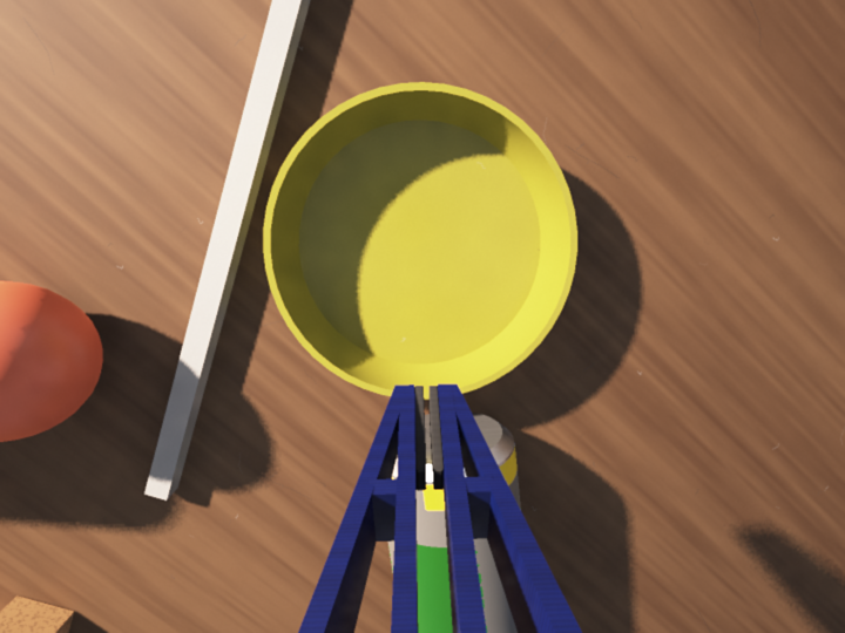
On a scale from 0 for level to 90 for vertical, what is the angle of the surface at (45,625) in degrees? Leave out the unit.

90

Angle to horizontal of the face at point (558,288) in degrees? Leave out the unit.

82

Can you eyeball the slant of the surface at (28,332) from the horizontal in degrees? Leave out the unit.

63

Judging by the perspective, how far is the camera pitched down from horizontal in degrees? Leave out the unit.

79

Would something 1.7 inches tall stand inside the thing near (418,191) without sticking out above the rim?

No

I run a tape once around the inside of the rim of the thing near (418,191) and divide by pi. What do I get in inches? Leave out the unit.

4.2

